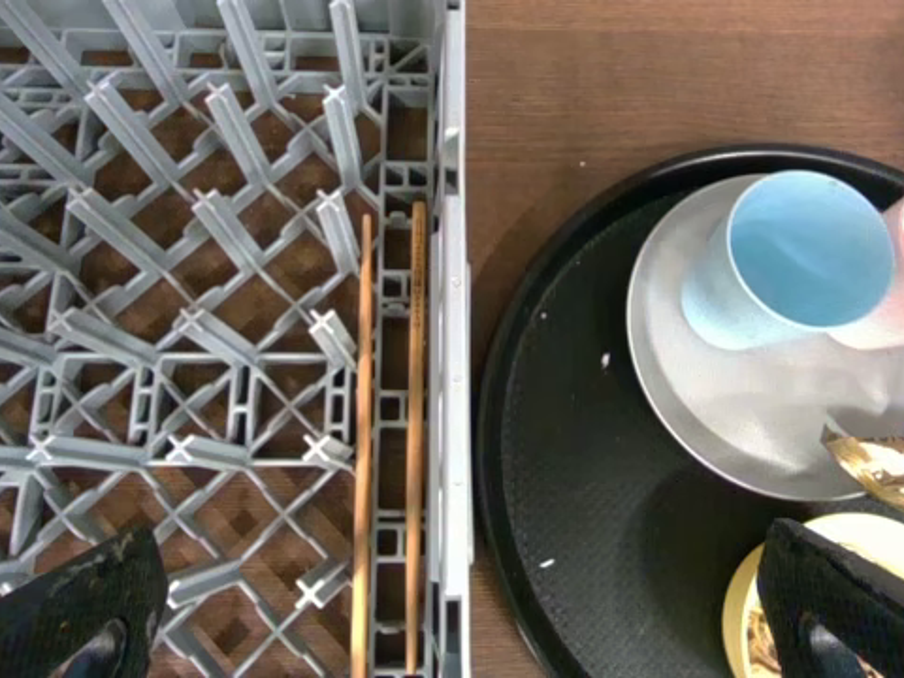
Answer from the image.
Query: Distance from the jaw tips to the blue cup @ (790, 275) along the approach axis? Answer in cm.
Result: Approx. 21.4 centimeters.
Query: Is the gripper going to be short of the pale round plate @ (742, 403) even after moving 40 centimeters in the direction it points? Answer yes or no.
Result: No
Query: How far off is the large round black plastic tray @ (622, 533) from the hand's fingertips? Answer in cm.
Result: About 25.3 centimeters straight-line.
Query: Could you tell me how far to the left or right the pale round plate @ (742, 403) is from the fingers? Answer in cm.
Result: 15.6 centimeters right or so.
Query: In which direction and by how much should the end effector translate sideways to align with the blue cup @ (790, 275)? Answer in cm.
Result: Roughly 16.0 centimeters right for the blue cup @ (790, 275).
